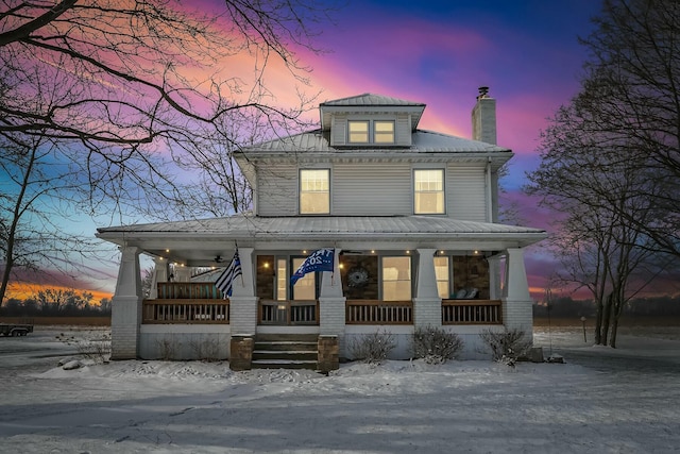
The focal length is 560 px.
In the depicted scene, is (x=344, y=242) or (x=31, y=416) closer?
(x=31, y=416)

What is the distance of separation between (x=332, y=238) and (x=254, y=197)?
441 centimetres

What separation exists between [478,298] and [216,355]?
346 inches

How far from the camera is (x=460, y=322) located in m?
16.5

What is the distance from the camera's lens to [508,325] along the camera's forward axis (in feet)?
53.5

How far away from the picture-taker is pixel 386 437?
782 centimetres

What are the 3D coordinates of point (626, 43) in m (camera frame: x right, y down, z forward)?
(6.45, -4.14, 12.52)

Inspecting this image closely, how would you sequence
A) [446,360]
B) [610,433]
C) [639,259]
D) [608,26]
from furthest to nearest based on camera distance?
[639,259] → [446,360] → [608,26] → [610,433]

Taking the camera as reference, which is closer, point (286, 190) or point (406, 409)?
point (406, 409)

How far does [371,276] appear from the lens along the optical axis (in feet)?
63.3

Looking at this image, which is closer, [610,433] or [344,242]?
[610,433]

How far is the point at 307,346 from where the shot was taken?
15.8m

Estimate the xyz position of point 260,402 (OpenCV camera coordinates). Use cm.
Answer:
(-150, 333, 1055)

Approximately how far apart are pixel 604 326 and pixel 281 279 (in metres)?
17.8

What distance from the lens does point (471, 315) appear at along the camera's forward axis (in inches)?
674

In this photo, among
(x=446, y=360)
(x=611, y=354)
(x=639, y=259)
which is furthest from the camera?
(x=639, y=259)

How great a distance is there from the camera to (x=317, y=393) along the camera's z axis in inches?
454

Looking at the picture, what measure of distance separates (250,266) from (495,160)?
9267 mm

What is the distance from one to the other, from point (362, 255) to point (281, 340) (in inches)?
182

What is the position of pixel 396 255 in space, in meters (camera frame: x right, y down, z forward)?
(1.98, 1.00, 19.33)

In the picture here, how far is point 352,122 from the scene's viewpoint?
66.2ft

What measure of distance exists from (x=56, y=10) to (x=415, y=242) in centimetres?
1164

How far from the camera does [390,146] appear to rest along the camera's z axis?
784 inches
